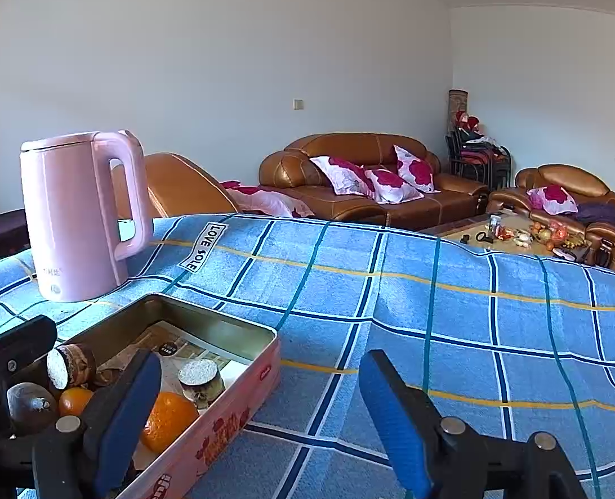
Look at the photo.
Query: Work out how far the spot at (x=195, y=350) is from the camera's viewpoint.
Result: 1.0 feet
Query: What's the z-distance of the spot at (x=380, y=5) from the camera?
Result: 9.7 feet
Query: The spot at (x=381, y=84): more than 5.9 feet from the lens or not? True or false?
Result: true
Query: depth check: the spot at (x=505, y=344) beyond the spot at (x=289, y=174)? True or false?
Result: false
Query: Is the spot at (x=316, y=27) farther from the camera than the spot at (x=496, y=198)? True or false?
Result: false
